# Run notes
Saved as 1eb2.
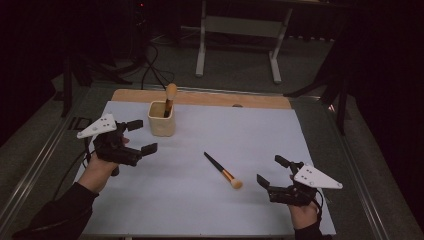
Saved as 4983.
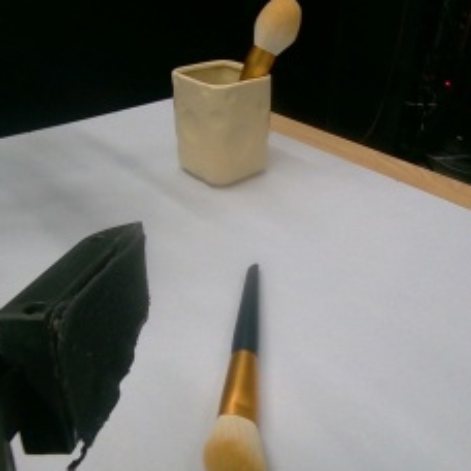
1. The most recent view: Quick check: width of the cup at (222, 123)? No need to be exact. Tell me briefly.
Close to 10 cm.
